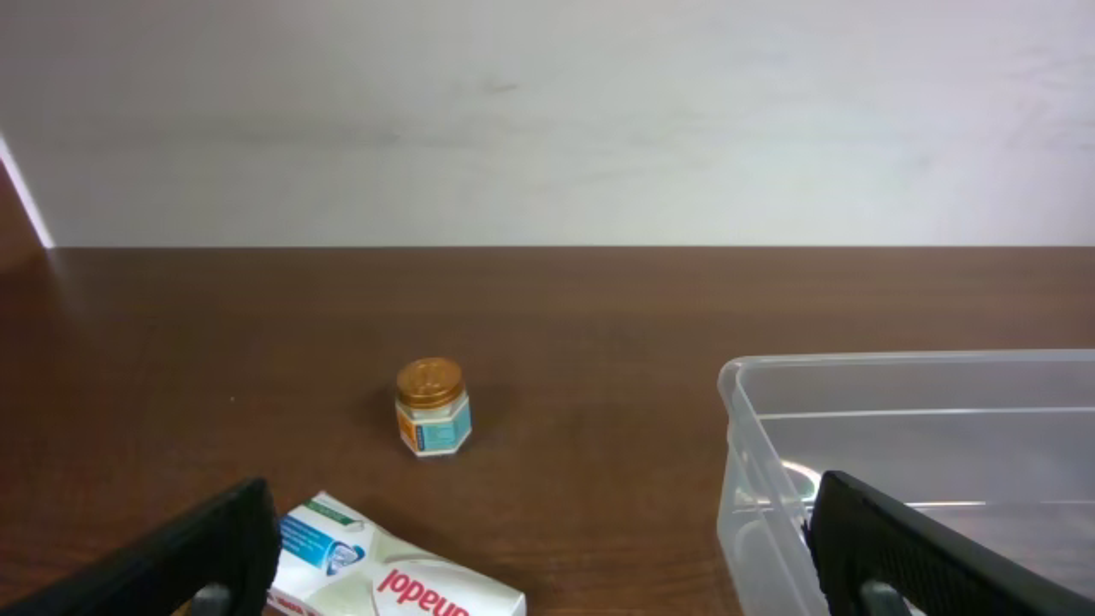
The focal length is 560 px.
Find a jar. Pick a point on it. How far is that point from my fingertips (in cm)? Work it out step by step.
Where the fingertips would meet: at (543, 506), depth ≈ 9.5 cm
Jar: at (432, 392), depth ≈ 32.5 cm
Forward = object depth - fingertip depth = 32.5 - 9.5 = 23.0 cm
Right of the fingertips ≈ -6.8 cm
Down from the fingertips ≈ 1.5 cm
Distance = √(forward² + right² + down²) = √(23.0² + (-6.8)² + 1.5²) = 24.0 cm
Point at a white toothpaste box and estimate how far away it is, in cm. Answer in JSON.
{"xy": [355, 572], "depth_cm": 23.9}
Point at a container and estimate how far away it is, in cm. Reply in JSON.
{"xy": [960, 428], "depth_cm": 28.9}
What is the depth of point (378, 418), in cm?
37.8
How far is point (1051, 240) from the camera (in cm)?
63.3
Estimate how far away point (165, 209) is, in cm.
61.1
